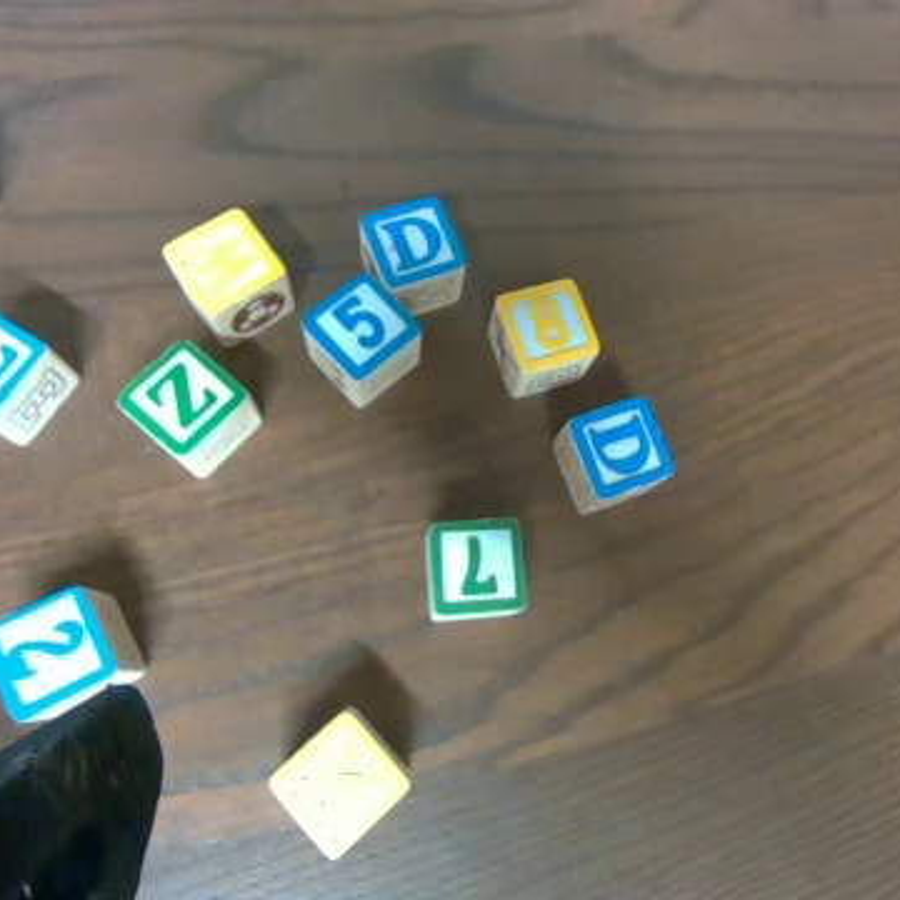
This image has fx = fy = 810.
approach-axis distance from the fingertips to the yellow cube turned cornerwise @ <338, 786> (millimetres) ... 104
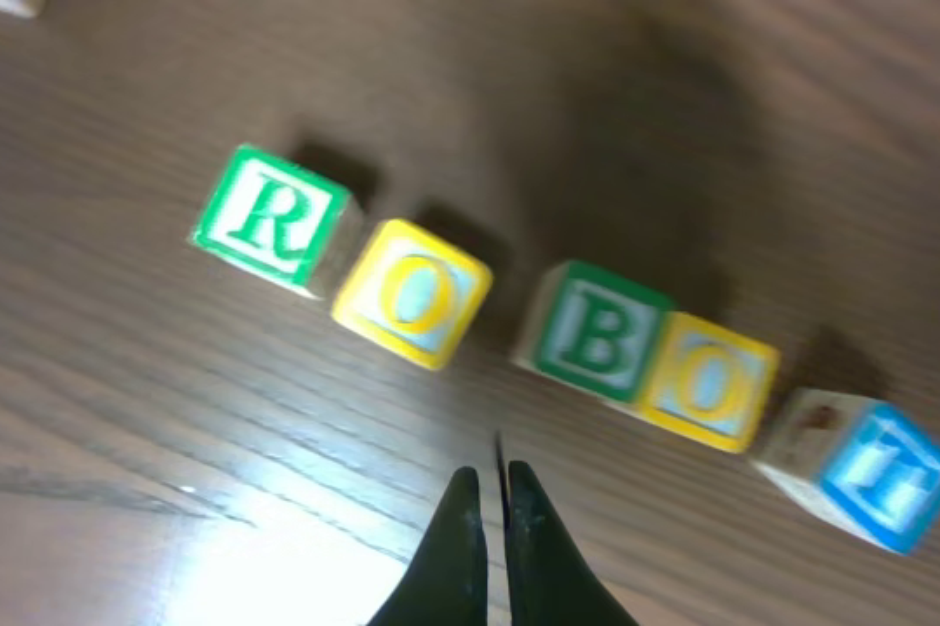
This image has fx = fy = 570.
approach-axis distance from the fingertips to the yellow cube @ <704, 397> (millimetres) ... 52
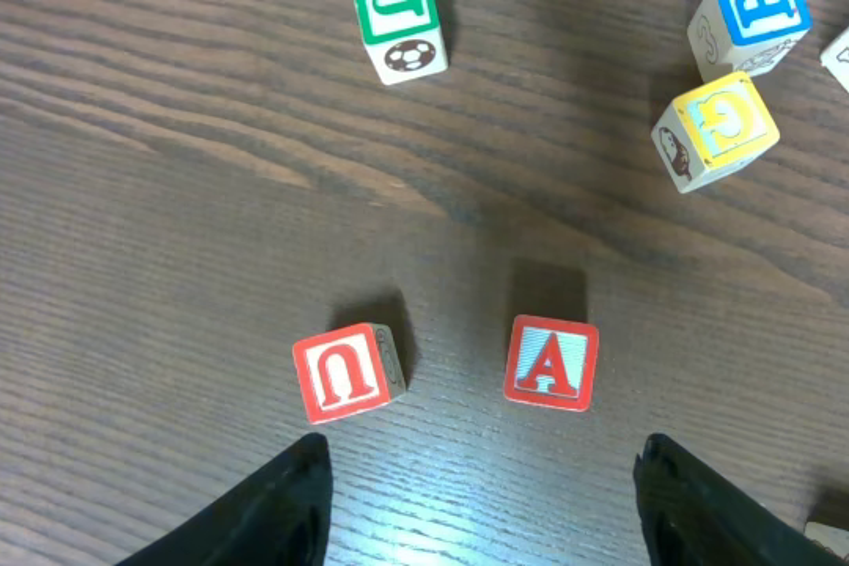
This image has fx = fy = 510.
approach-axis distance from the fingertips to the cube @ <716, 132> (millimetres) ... 118
